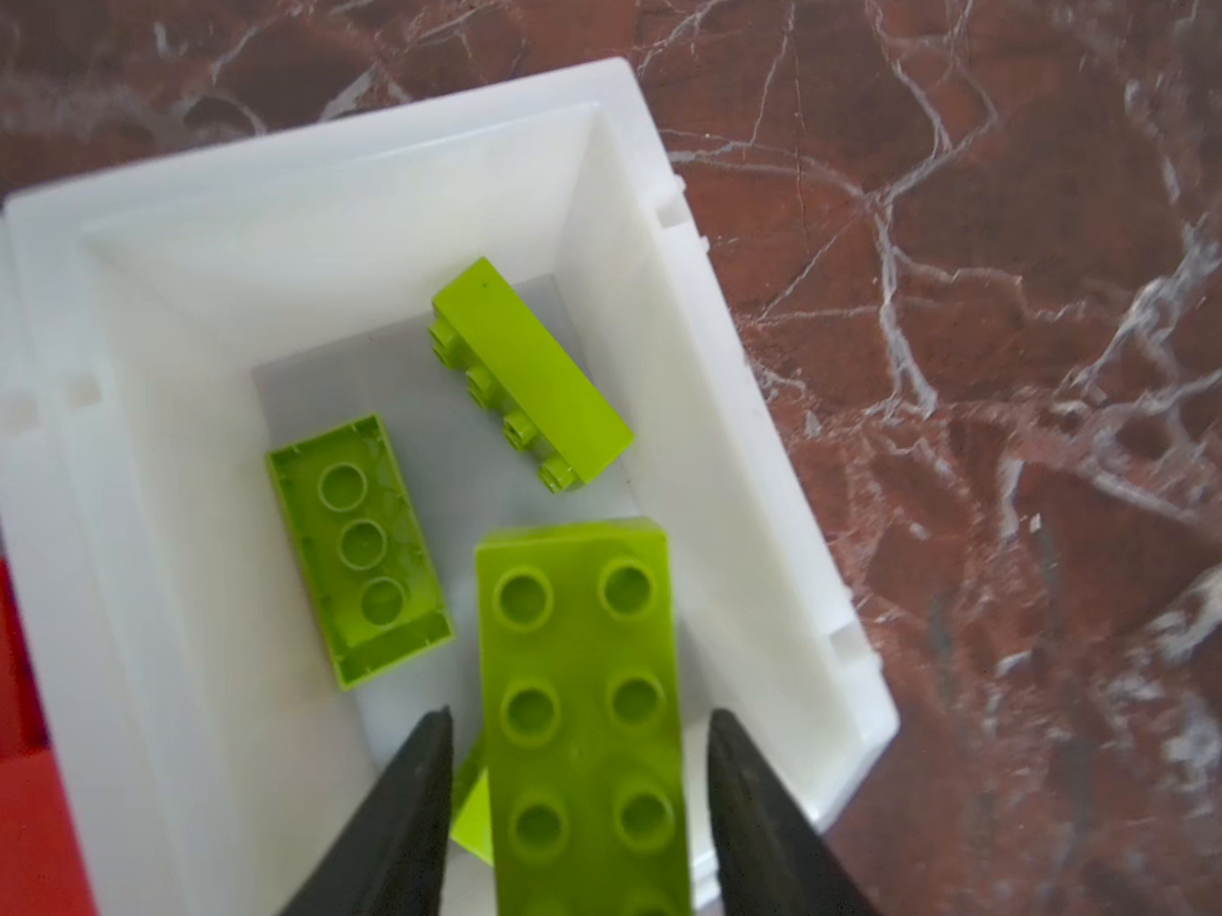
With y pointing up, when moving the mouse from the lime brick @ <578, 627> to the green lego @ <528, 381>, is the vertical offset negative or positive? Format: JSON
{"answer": "positive"}

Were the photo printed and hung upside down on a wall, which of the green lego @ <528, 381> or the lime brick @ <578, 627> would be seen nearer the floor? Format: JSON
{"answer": "the green lego"}

